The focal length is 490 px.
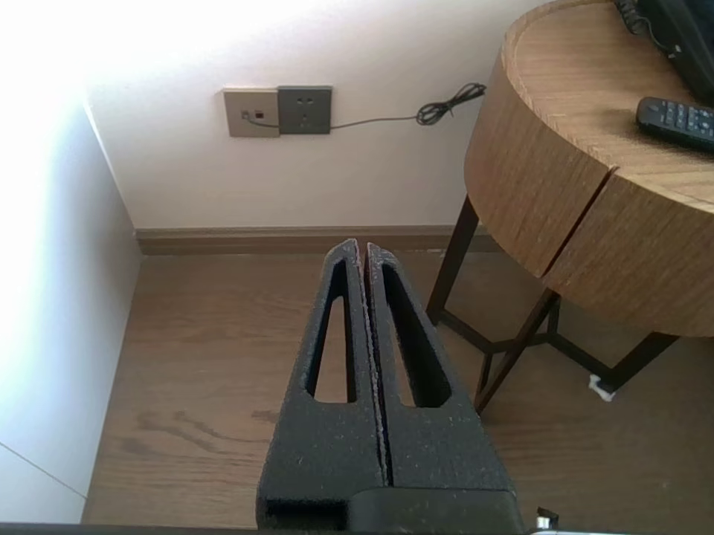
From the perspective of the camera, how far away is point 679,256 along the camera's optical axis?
403 millimetres

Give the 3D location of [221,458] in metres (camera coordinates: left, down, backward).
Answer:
(0.231, 0.323, -0.796)

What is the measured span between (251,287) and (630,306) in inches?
29.79

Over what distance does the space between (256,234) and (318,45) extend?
458 millimetres

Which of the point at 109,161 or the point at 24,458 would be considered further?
the point at 109,161

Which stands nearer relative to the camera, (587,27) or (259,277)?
(587,27)

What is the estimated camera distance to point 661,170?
40.6 centimetres

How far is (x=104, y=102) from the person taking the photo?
76.1 cm

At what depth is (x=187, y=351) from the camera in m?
0.93

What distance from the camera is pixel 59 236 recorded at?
677mm

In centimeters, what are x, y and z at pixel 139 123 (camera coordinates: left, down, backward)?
(37.2, -24.6, -79.9)

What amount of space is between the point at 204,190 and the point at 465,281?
0.61 meters

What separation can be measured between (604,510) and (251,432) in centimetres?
60.1

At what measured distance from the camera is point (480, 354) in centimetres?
99.0

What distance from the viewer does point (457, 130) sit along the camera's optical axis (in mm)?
876

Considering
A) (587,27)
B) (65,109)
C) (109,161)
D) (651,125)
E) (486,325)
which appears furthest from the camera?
(486,325)

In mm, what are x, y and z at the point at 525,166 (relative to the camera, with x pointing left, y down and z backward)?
(-161, -97, -479)

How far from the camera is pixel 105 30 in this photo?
66.7cm

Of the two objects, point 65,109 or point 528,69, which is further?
point 65,109

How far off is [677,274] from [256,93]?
622 mm

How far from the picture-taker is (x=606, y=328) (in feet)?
3.42

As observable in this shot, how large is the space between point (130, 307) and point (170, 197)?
0.25 metres

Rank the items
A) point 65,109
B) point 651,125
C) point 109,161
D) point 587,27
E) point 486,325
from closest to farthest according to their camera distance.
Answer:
point 651,125
point 587,27
point 65,109
point 109,161
point 486,325
